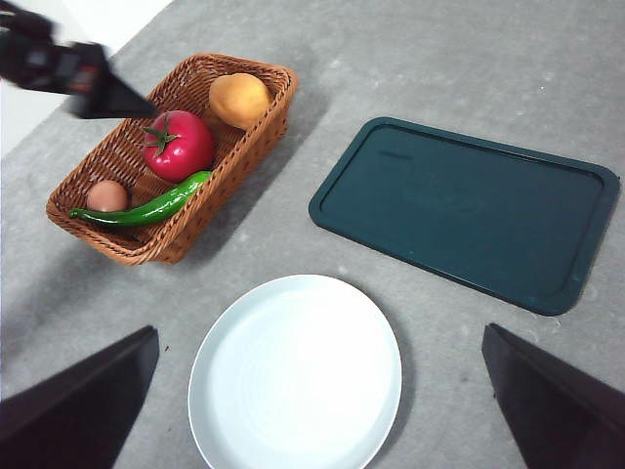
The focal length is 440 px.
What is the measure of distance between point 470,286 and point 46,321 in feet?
1.48

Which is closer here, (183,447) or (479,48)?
(183,447)

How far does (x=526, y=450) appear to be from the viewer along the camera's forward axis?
0.10 metres

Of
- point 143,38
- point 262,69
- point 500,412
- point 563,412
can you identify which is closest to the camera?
point 563,412

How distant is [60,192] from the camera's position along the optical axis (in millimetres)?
510

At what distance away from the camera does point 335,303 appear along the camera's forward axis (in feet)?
1.33

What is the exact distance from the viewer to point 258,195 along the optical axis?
51.5 centimetres

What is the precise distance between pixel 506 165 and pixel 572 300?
0.15m

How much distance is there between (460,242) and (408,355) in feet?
0.38

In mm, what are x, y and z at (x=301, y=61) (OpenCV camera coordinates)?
(-27, -249, 639)

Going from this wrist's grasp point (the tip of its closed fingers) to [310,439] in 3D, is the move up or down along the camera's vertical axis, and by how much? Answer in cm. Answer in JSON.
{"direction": "down", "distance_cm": 13.4}

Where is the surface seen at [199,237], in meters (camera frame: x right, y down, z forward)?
(-0.137, 0.005, 0.501)

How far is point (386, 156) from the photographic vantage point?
495 millimetres

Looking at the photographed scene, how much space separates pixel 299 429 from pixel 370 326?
0.333 ft

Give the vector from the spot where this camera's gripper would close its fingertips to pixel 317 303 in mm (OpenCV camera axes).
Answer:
(-3, 36, 288)

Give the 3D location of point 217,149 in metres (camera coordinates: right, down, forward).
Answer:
(-0.132, -0.108, 0.563)

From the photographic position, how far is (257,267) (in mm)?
460

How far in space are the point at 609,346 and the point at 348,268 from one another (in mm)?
223

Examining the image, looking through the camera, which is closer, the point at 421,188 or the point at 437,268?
the point at 437,268

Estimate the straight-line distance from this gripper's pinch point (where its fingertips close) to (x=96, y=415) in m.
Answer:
0.06

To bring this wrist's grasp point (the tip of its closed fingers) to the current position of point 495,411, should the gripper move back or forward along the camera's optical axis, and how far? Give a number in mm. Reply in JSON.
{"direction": "forward", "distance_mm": 211}

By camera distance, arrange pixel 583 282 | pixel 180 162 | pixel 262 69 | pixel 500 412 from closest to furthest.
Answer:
pixel 500 412, pixel 583 282, pixel 180 162, pixel 262 69

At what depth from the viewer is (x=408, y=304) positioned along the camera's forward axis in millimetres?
397

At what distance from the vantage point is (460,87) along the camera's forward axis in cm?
53.1

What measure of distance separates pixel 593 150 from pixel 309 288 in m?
0.31

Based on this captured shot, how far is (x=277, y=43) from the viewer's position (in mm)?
679
